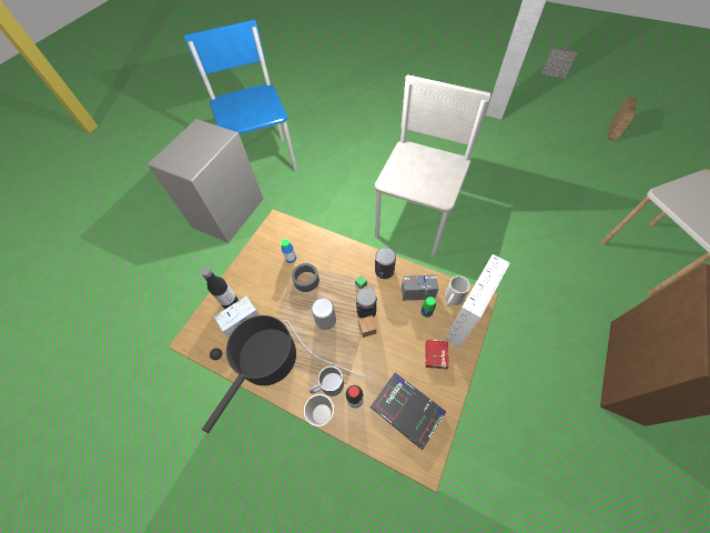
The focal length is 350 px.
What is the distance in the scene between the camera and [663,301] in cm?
155.5

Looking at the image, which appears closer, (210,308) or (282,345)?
(282,345)

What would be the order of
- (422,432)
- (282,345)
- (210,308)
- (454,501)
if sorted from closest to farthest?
(422,432)
(282,345)
(210,308)
(454,501)

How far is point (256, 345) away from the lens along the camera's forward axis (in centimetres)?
120.1

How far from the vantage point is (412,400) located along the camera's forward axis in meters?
1.07

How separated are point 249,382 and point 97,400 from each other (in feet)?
4.08

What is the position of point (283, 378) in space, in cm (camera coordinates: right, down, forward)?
(-23.2, 36.1, 114.0)

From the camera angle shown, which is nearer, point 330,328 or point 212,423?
point 212,423

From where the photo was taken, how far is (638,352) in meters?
1.59

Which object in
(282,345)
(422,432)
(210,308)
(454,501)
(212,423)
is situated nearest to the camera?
(212,423)

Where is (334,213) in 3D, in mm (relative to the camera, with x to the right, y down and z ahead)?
(-140, -359, 2400)

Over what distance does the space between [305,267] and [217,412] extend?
0.56 meters

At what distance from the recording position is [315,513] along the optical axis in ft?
5.07

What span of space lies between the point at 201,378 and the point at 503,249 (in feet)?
6.26

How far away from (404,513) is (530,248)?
5.350 ft

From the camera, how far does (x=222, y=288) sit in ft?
3.82

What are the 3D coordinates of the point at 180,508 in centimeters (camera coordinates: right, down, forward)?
(-78.0, 107.8, 157.2)

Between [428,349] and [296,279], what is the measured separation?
0.54 metres

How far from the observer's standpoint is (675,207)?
69.31 inches

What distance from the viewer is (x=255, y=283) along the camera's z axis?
133.0 centimetres

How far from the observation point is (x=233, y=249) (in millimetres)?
2278

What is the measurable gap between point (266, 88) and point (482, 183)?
5.335 feet
